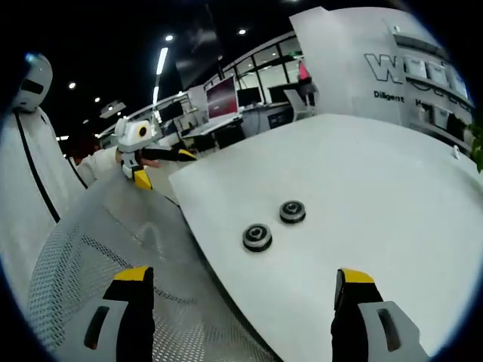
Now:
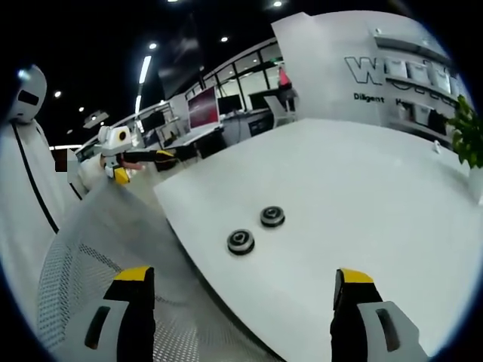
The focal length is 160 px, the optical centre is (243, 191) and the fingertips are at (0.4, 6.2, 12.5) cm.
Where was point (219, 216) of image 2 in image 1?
[236, 209]
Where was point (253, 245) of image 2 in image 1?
[270, 242]
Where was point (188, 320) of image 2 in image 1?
[194, 318]
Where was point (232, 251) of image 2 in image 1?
[248, 247]
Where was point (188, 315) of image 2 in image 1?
[194, 312]
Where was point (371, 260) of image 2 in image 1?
[385, 262]
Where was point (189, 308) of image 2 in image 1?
[195, 304]
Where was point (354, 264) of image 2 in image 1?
[363, 265]
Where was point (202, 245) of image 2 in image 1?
[216, 239]
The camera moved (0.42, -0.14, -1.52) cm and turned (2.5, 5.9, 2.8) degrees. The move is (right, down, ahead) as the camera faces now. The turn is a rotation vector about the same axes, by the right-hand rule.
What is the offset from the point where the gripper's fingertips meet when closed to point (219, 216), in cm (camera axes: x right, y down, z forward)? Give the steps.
Match in image 1: (236, 209)
Lens distortion: small
Without the rotation = (236, 209) rotated by (-2.5, -5.9, -2.8) degrees = (220, 217)
Parallax in x = 220 - 219 = 1 px, too small to triangulate
Depth ~ 32.7 cm
Right of the camera = (x - centre x) * depth / focal length = (219 - 243) * 32.7 / 160 = -4.9 cm
Down from the camera = (y - centre y) * depth / focal length = (216 - 191) * 32.7 / 160 = 5.1 cm
Offset = (right, down, depth) - fingertips = (-4.9, 5.1, 32.7) - (0.4, 6.2, 12.5) = (-5.3, -1.1, 20.2) cm
Between the fingers? no
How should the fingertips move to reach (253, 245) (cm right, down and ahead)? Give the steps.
Match in image 1: (270, 242)
Lens distortion: small
Without the rotation = (270, 242) rotated by (-2.5, -5.9, -2.8) degrees = (256, 248)
Parallax in x = 256 - 253 = 3 px, too small to triangulate
Depth ~ 23.2 cm
Right of the camera ~ 1.5 cm
Down from the camera ~ 8.2 cm
Offset = (right, down, depth) - fingertips = (1.5, 8.2, 23.2) - (0.4, 6.2, 12.5) = (1.1, 2.0, 10.7) cm
Between the fingers? no
